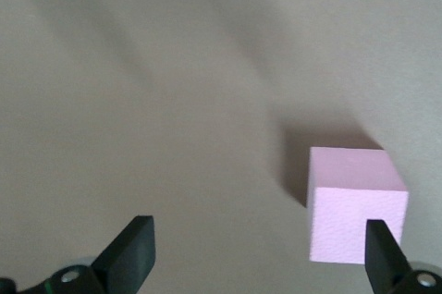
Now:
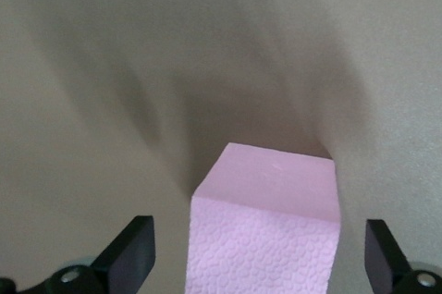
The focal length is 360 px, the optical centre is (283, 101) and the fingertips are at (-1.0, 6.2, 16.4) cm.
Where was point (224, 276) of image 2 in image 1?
[337, 233]
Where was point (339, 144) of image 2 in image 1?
[387, 139]
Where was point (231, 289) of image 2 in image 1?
[341, 241]
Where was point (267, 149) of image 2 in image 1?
[338, 148]
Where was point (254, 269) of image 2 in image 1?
[356, 226]
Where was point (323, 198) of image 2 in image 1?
[391, 177]
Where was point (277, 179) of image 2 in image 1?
[357, 169]
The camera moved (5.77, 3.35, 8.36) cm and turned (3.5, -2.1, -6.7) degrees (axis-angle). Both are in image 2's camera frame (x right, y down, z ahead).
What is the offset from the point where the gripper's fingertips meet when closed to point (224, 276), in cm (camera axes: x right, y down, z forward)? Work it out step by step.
Match in image 1: (337, 233)
Lens distortion: small
Corrected for the turn = (337, 233) rotated by (-3.5, 2.1, 6.7) degrees = (334, 266)
Disparity in x = 334 - 224 = 110 px
Pixels from centre = 334 - 283 = 51 px
Depth = (focal length · move right - pixels from centre · move ahead) / disparity = (360 · 5.77 - 51 · 8.36) / 110 = (2077.2 - 426.36) / 110 = 1650.84 / 110 = 15.0 cm
Right of the camera = (x - centre x) · depth / focal length = (224 - 283) · 15.0 / 360 = -2.5 cm
Down from the camera = (y - centre y) · depth / focal length = (276 - 101) · 15.0 / 360 = 7.3 cm
From the fingertips = (right, down, depth) - fingertips = (-2.5, 7.3, 15.0) - (-1.0, 6.2, 16.4) = (-1.5, 1.1, -1.4) cm
If I closed now, would that point be between the fingertips? yes
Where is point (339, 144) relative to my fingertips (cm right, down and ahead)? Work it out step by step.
Match in image 1: (387, 139)
Lens distortion: small
Corrected for the turn = (387, 139) rotated by (-3.5, 2.1, 6.7) degrees = (396, 175)
Disparity in x = 396 - 339 = 57 px
Pixels from centre = 396 - 283 = 113 px
Depth = (focal length · move right - pixels from centre · move ahead) / disparity = (360 · 5.77 - 113 · 8.36) / 57 = (2077.2 - 944.68) / 57 = 1132.52 / 57 = 19.9 cm
Right of the camera = (x - centre x) · depth / focal length = (339 - 283) · 19.9 / 360 = 3.1 cm
Down from the camera = (y - centre y) · depth / focal length = (144 - 101) · 19.9 / 360 = 2.4 cm
From the fingertips = (right, down, depth) - fingertips = (3.1, 2.4, 19.9) - (-1.0, 6.2, 16.4) = (4.1, -3.8, 3.5) cm
If I closed now, would that point be between the fingertips? no
